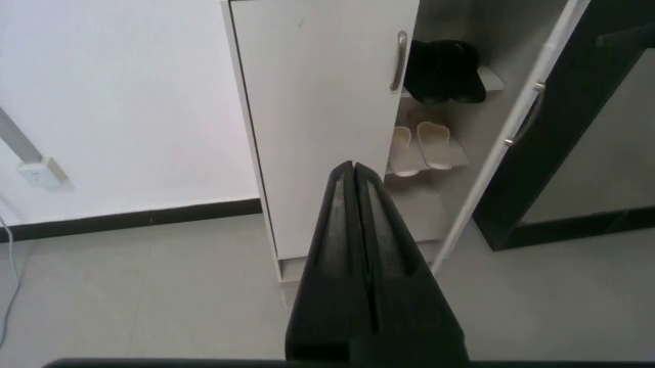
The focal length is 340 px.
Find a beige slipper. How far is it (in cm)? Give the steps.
Location: (433, 133)
Endpoints: (419, 146), (448, 144)
Span in pixels = √((448 − 419)² + (146 − 144)²) = 29 px
Physical span ≈ 8.5 cm
Distance from the camera = focal length × physical span ÷ span in pixels = 340 × 8.5 ÷ 29 = 99.7 cm
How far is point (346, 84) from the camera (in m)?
0.580
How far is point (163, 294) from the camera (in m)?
1.085
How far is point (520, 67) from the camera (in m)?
0.695
